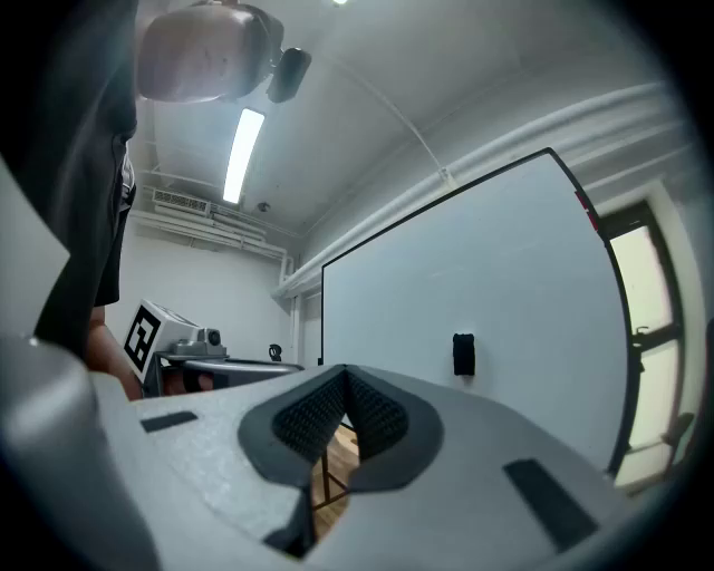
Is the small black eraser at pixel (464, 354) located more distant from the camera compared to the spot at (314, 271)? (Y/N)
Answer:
N
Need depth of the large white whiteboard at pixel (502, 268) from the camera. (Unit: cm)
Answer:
about 40.0 cm
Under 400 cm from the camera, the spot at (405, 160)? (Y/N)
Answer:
Y
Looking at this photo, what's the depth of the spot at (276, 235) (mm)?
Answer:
about 3000 mm
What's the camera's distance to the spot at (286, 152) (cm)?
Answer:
about 168.7 cm
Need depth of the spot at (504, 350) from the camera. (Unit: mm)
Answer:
about 356 mm
